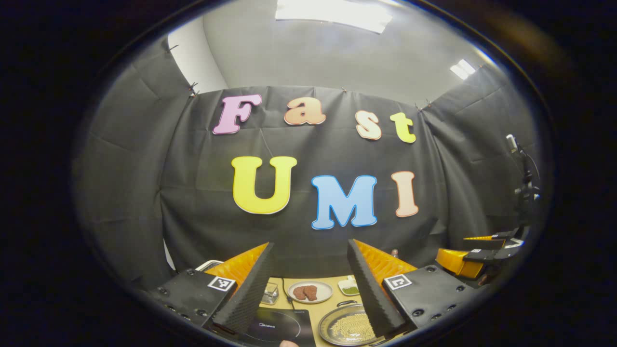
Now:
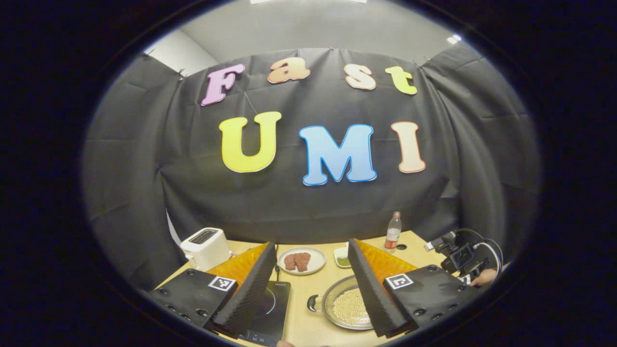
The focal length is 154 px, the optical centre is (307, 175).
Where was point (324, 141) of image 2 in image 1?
[333, 190]
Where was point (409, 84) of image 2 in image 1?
[409, 131]
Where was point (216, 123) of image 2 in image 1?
[228, 157]
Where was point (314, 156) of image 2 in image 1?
[323, 204]
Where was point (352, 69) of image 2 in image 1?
[362, 116]
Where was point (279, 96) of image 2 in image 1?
[294, 140]
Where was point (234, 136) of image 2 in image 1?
[248, 176]
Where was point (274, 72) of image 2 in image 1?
[291, 112]
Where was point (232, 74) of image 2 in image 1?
[248, 105]
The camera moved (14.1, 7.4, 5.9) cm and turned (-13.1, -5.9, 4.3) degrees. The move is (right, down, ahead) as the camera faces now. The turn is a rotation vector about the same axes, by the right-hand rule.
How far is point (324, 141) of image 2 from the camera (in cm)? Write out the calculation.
Match in image 1: (333, 190)
Lens distortion: too large to triangulate
Depth ≈ 73.0 cm
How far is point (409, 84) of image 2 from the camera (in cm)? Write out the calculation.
Match in image 1: (409, 131)
Lens distortion: too large to triangulate
Depth ≈ 69.9 cm
